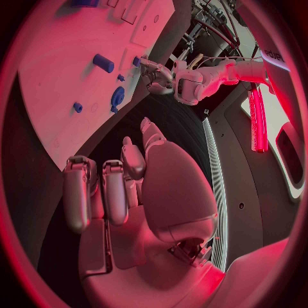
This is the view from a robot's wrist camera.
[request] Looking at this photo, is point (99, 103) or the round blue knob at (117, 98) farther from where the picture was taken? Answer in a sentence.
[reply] The round blue knob at (117, 98) is farther.
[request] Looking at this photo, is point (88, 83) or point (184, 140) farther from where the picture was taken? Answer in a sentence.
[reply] Point (184, 140) is farther.
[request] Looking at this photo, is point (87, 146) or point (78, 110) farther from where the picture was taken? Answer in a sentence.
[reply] Point (87, 146) is farther.
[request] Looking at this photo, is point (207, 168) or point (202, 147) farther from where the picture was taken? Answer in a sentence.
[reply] Point (202, 147) is farther.
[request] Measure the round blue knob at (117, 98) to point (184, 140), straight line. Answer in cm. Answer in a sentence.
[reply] I'd say 128.1 centimetres.
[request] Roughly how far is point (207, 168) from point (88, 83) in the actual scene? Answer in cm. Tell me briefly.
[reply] 179.8 centimetres
